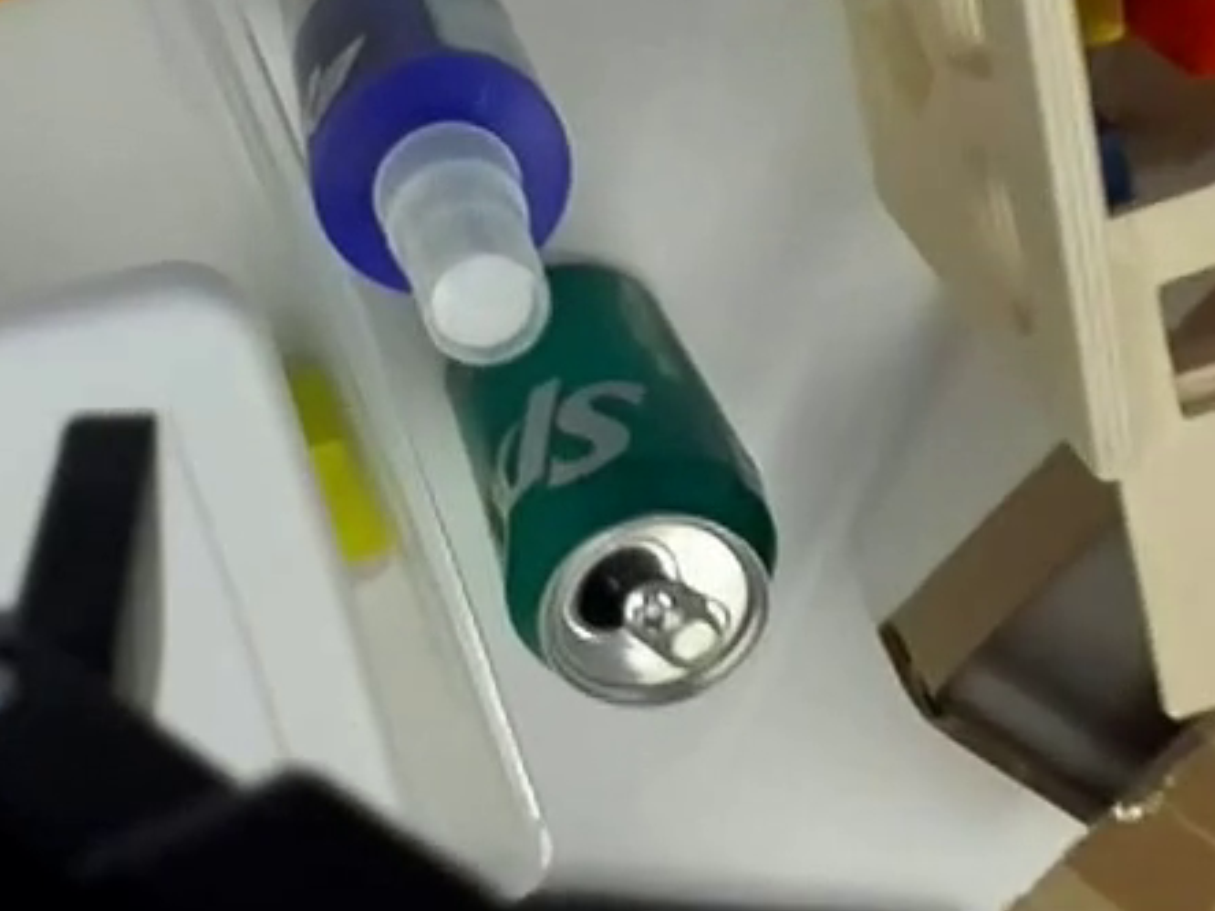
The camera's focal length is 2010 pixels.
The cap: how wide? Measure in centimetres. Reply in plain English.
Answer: Looks like 2.4 centimeters.
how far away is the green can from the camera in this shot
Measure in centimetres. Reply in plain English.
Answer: 45.6 centimeters from the camera.
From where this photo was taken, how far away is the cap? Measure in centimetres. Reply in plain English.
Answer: Somewhere near 34.7 centimeters.
